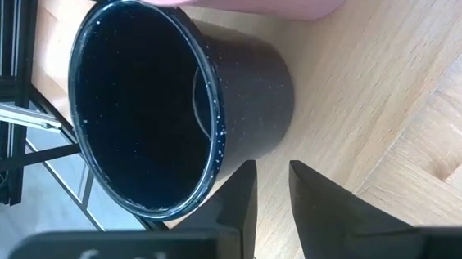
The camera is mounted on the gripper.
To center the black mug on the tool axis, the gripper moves 0.059 m left and 0.014 m up.
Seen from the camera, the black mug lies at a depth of 0.189 m.
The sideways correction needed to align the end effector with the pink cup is 0.010 m right.
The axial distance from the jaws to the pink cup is 0.035 m.
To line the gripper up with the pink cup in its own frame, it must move 0.068 m up.
